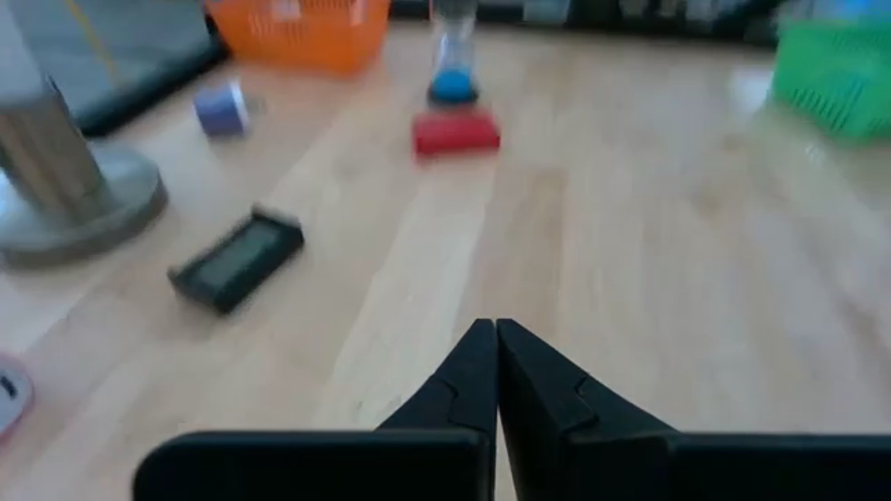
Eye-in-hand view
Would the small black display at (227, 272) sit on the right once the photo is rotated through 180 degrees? Yes.
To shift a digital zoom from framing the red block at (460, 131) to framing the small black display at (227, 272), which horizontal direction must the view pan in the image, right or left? Left.
